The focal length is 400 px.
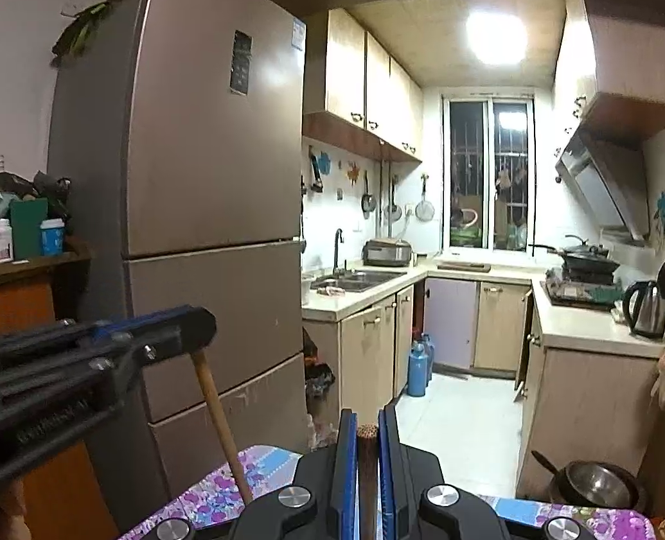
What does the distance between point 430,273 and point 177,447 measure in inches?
92.16

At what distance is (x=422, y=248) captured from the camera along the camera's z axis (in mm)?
3273

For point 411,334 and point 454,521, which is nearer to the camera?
point 454,521

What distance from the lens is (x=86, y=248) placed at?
80.1 centimetres

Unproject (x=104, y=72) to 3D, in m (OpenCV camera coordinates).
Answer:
(-0.539, -0.476, 0.734)

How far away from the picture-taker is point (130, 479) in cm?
85.6

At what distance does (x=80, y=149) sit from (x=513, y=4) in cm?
199.4

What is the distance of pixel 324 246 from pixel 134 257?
1.903 m

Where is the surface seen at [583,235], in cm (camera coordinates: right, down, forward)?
(191.5, -31.8, 260.6)

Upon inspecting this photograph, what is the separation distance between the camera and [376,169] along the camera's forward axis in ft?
10.613

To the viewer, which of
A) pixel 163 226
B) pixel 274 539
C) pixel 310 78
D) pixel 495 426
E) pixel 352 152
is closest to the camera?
pixel 274 539

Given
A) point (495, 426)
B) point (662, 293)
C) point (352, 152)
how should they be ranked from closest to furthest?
point (662, 293), point (495, 426), point (352, 152)

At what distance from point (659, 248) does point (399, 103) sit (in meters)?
1.908

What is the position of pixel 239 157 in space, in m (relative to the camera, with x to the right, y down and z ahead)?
(-0.224, -0.274, 0.915)

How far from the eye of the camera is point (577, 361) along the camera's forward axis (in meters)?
1.159

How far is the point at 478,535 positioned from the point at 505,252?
3.357 m

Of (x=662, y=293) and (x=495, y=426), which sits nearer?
(x=662, y=293)

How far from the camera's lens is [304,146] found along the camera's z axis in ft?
7.633

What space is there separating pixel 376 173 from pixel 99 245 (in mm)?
2722

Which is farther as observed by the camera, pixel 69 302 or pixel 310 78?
pixel 310 78

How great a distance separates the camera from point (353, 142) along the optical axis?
2.454m

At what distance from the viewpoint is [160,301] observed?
754mm

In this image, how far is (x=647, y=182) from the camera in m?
1.442
